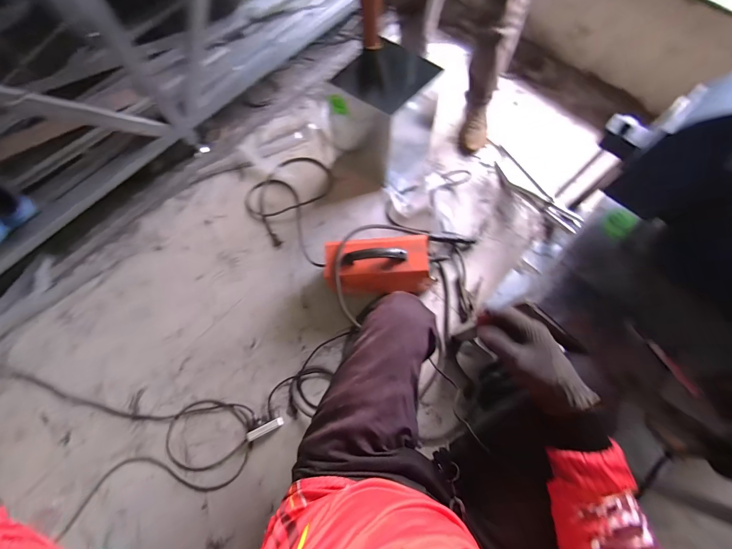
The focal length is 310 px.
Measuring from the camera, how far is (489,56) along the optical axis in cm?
102.6

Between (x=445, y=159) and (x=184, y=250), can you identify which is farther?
(x=445, y=159)

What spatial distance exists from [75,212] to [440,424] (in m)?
1.483

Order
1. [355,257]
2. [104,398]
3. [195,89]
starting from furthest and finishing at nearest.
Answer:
[195,89] → [104,398] → [355,257]

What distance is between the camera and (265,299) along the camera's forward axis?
110.8 centimetres

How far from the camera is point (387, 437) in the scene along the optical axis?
1.586ft

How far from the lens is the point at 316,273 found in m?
1.123

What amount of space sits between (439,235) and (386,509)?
861mm

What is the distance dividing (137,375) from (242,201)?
0.702m

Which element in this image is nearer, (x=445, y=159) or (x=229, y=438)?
(x=229, y=438)

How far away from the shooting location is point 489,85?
3.712 feet

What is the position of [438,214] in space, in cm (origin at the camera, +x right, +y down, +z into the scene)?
(26.9, -22.5, 116.8)

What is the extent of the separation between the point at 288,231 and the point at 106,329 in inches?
27.60

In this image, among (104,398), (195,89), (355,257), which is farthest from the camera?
(195,89)

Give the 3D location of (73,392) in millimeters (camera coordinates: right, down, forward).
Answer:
(-945, 381, 1012)

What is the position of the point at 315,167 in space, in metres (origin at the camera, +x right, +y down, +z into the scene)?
(-0.201, -0.429, 1.250)

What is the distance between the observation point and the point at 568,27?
127.4 centimetres

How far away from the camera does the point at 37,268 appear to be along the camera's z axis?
1105mm

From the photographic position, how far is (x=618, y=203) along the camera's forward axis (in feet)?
1.846

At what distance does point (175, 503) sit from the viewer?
917mm

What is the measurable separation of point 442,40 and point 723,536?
1.812m

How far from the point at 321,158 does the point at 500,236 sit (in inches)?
29.85

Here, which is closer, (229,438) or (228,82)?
(229,438)
